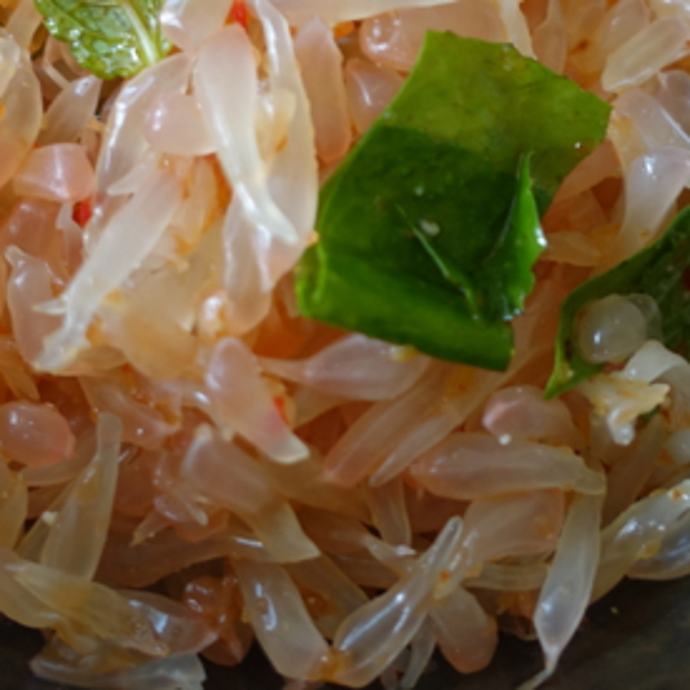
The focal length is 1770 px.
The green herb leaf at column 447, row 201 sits 0.15 metres from the camera.
